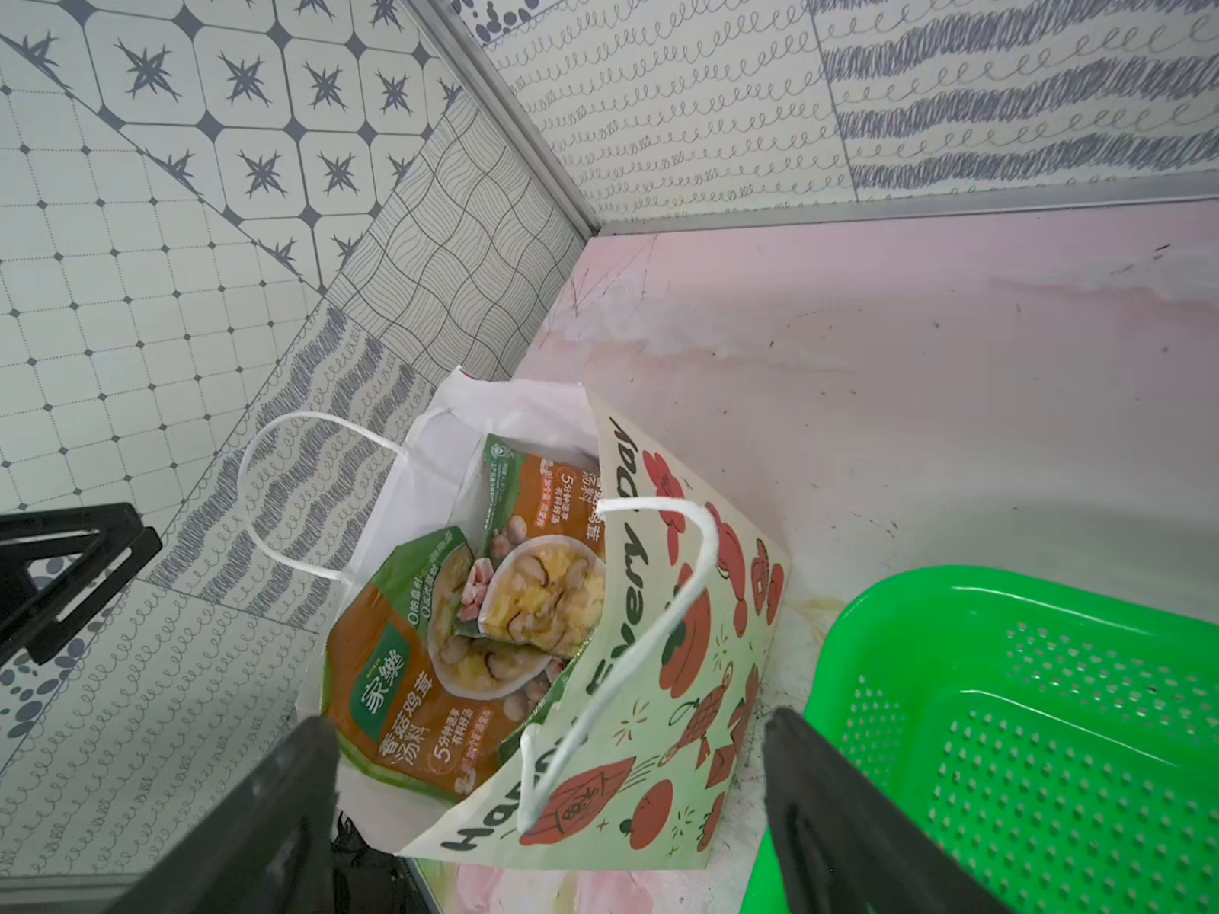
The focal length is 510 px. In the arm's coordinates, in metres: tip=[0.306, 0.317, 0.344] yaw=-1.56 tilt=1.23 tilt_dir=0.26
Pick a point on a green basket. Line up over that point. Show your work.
Green basket: at (1060, 721)
Spot straight below the gripper: (859, 849)
Offset right in the picture ≈ 0.117 m
Offset up in the picture ≈ 0.048 m
Picture right, in the arm's axes = (cos(yaw), sin(yaw)) = (cos(-1.56), sin(-1.56)) = (0.011, -1.000)
Picture up, in the arm's axes = (-sin(yaw), cos(yaw)) = (1.000, 0.011)
Move = offset right × picture right + offset up × picture up = 0.117 × (0.011, -1.000) + 0.048 × (1.000, 0.011) = (0.049, -0.116) m
Target = tip + move = (0.306, 0.317) + (0.049, -0.116) = (0.355, 0.201) m
Length of the move = √(0.049² + (-0.116)²) = 0.126 m
Lined up already (within 0.02 m)? 0.126 ≥ 0.02, so no
